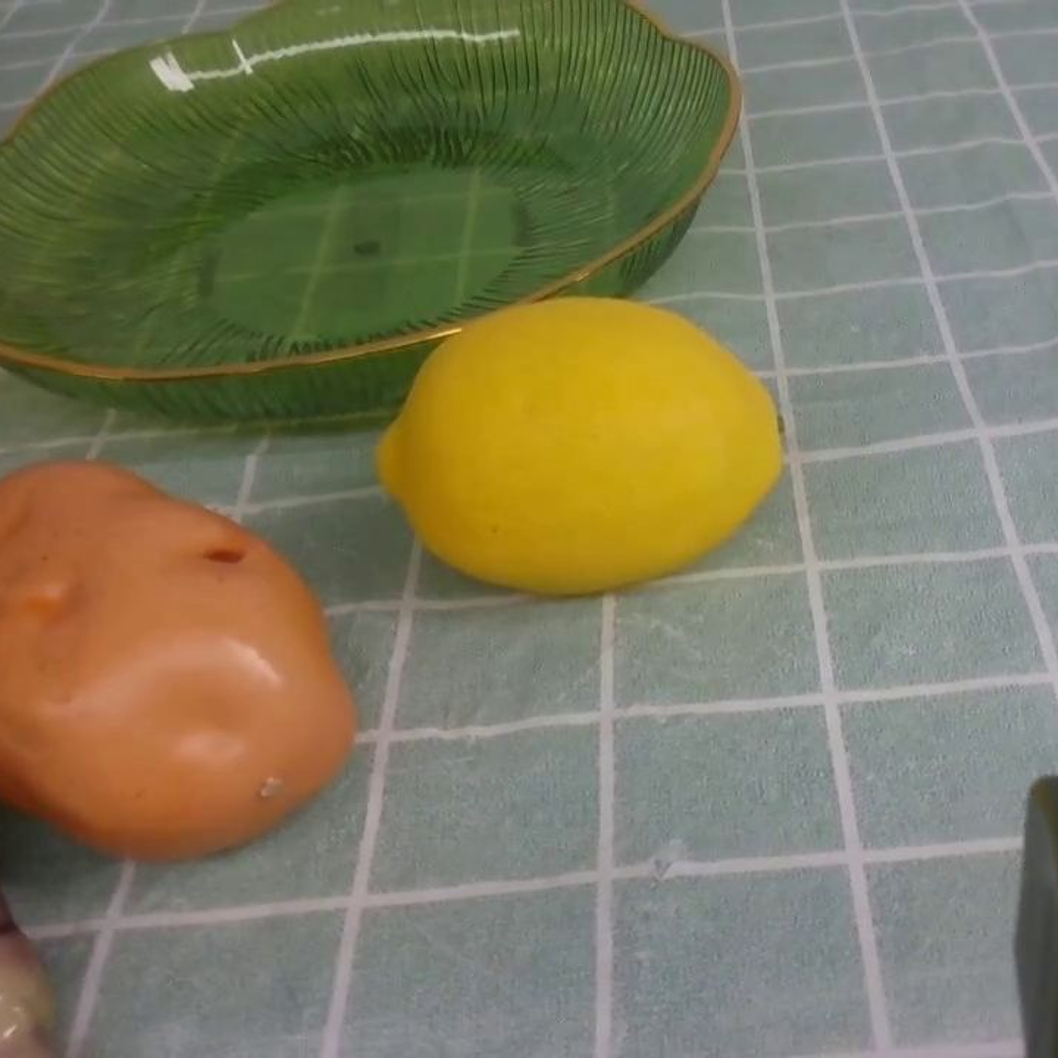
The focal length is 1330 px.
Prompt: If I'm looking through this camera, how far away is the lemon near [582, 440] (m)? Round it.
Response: about 0.28m

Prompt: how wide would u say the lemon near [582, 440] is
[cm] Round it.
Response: about 9cm

